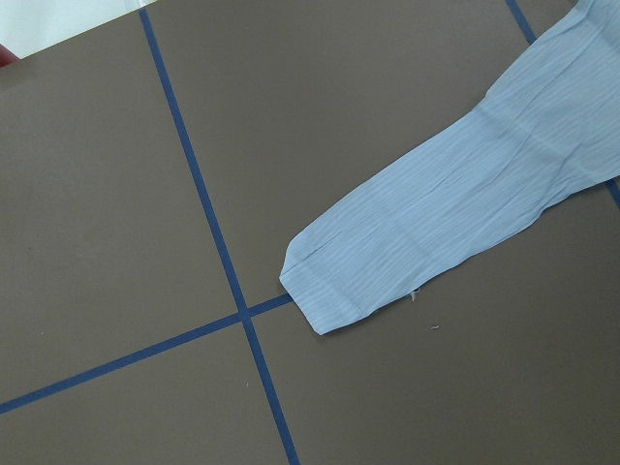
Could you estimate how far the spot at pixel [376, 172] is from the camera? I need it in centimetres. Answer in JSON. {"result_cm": 48.7}
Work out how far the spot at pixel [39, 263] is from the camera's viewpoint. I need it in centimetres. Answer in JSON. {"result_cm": 50.8}
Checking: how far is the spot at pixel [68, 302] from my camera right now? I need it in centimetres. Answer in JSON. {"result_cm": 49.5}
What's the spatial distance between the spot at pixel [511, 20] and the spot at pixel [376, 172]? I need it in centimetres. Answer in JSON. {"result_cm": 23.2}
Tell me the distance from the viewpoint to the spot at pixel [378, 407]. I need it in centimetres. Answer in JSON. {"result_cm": 44.3}
